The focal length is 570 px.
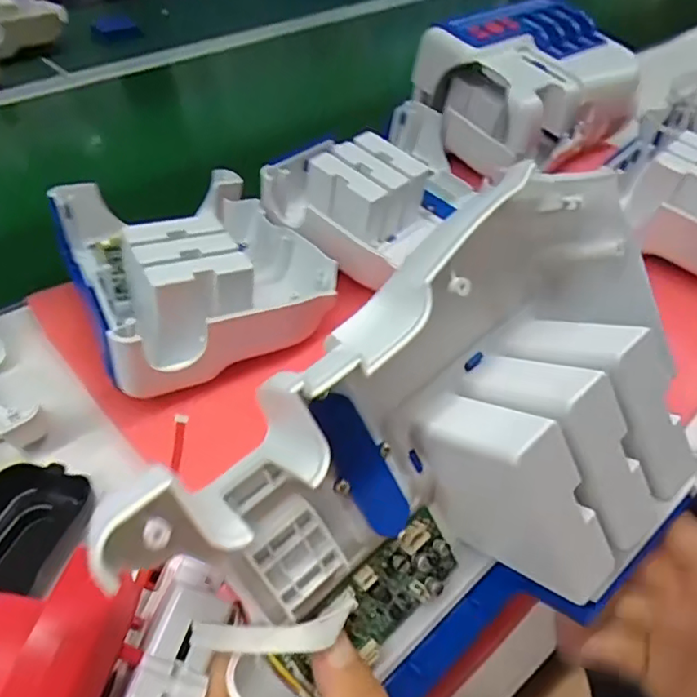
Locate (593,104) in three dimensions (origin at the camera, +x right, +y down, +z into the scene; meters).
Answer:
(0.210, -0.209, 0.488)

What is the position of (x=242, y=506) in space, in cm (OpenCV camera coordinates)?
(-3.0, 4.6, 16.4)

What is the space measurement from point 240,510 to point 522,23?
51.8cm

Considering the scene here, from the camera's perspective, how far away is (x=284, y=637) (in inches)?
6.66

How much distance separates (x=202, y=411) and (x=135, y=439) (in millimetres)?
42

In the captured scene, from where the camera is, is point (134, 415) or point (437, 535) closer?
point (437, 535)

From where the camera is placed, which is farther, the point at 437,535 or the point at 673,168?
the point at 673,168

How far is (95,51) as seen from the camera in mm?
855

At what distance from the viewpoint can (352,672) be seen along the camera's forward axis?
6.95 inches

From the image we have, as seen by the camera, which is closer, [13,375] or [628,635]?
[628,635]

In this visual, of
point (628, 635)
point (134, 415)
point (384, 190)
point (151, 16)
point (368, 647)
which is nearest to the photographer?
point (368, 647)

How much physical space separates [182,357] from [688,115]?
0.469 metres

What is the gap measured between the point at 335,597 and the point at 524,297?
0.129 metres

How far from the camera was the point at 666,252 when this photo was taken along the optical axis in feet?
1.329

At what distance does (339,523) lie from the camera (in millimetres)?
184

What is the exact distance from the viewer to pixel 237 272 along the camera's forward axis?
1.060 ft

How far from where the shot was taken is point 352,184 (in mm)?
389

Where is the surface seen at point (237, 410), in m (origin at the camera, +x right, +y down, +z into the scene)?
(-0.069, 0.039, 0.357)

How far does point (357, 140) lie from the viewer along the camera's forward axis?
1.382ft

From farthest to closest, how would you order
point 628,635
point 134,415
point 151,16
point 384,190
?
point 151,16 → point 384,190 → point 134,415 → point 628,635

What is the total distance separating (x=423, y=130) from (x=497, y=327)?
1.120 feet

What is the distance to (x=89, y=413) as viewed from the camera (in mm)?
343

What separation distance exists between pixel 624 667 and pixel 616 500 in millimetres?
105
